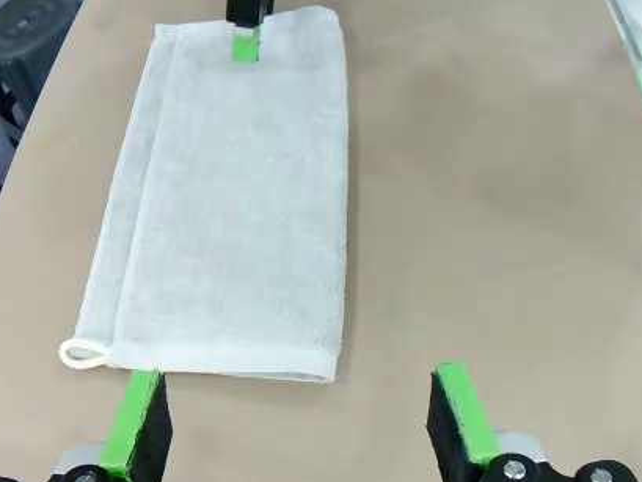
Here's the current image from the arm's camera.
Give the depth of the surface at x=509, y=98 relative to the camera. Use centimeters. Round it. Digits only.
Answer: 49
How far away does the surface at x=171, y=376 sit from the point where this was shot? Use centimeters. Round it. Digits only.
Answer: 37
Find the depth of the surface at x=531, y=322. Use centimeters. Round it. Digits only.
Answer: 39
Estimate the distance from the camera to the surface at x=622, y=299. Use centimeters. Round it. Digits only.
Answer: 40
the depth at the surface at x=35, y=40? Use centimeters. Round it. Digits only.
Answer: 112
